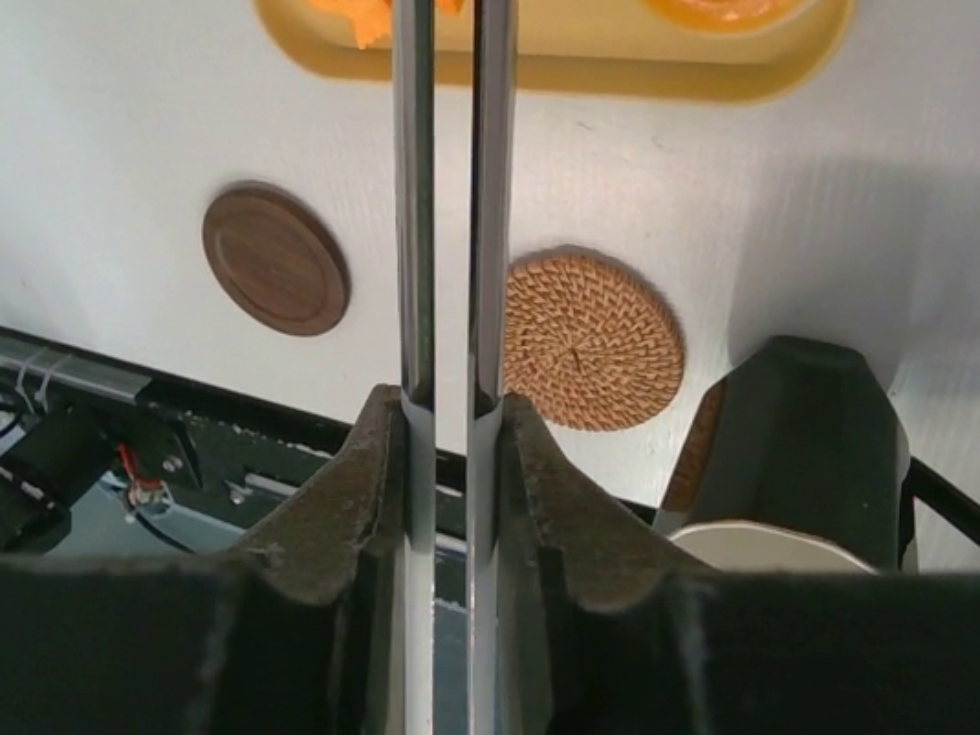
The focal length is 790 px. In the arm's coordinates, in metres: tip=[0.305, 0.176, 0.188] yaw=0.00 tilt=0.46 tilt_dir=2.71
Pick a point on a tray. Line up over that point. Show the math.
Tray: pixel (599, 44)
Where the gripper would land: (670, 64)
Error right in the image ≈ -0.026 m
Error up in the image ≈ 0.001 m
Image right, in the arm's axes = (cos(yaw), sin(yaw)) = (cos(0.00), sin(0.00)) = (1.000, 0.000)
Image up, in the arm's axes = (-sin(yaw), cos(yaw)) = (0.000, 1.000)
Move = error right × image right + error up × image up = -0.026 × (1.000, 0.000) + 0.001 × (0.000, 1.000) = (-0.026, 0.001) m
Goal = tip + move = (0.305, 0.176) + (-0.026, 0.001) = (0.279, 0.177) m
Length of the move = √((-0.026)² + 0.001²) = 0.026 m
Lined up before moving (within 0.02 m)? 0.026 ≥ 0.02, so no
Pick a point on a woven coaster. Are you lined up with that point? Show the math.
Woven coaster: pixel (594, 340)
Where the gripper would land: (670, 64)
Error right in the image ≈ -0.012 m
Error up in the image ≈ -0.128 m
Image right, in the arm's axes = (cos(yaw), sin(yaw)) = (cos(0.00), sin(0.00)) = (1.000, 0.000)
Image up, in the arm's axes = (-sin(yaw), cos(yaw)) = (0.000, 1.000)
Move = error right × image right + error up × image up = -0.012 × (1.000, 0.000) + (-0.128) × (0.000, 1.000) = (-0.012, -0.128) m
Goal = tip + move = (0.305, 0.176) + (-0.012, -0.128) = (0.293, 0.048) m
Length of the move = √((-0.012)² + (-0.128)²) = 0.129 m
Lined up (within 0.02 m)? 0.129 ≥ 0.02, so no
